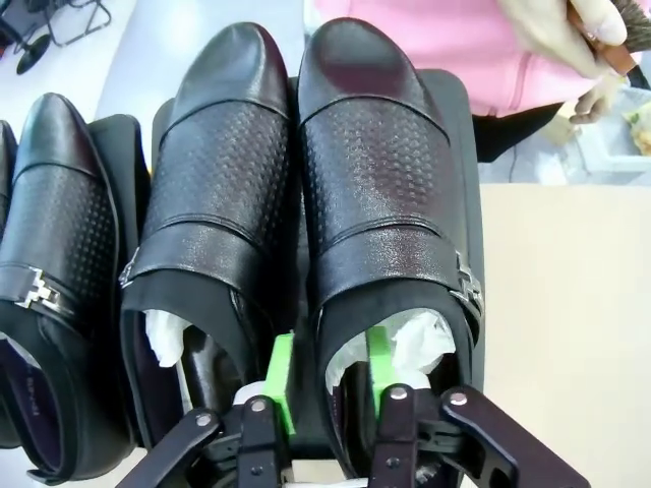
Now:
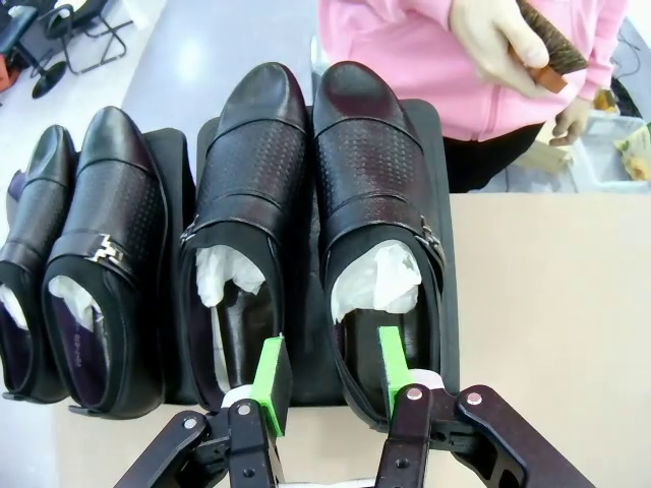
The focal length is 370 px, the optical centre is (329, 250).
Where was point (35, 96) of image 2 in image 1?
[19, 71]
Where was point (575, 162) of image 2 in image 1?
[583, 132]
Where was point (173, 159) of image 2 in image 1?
[123, 155]
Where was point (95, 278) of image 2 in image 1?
[29, 328]
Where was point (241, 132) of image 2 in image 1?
[199, 120]
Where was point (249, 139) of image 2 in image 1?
[209, 131]
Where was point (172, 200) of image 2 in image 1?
[124, 209]
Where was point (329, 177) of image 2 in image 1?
[320, 187]
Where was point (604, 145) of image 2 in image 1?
[613, 116]
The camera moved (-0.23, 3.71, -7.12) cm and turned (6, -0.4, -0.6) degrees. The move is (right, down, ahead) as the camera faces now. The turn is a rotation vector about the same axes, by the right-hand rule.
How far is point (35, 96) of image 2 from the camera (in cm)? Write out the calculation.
Same point in image 1: (19, 71)
Lens distortion: too large to triangulate
Depth by eye ≈ 192.6 cm
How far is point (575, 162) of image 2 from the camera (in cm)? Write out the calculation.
Same point in image 1: (583, 132)
Lens distortion: too large to triangulate
Depth by eye ≈ 126.9 cm
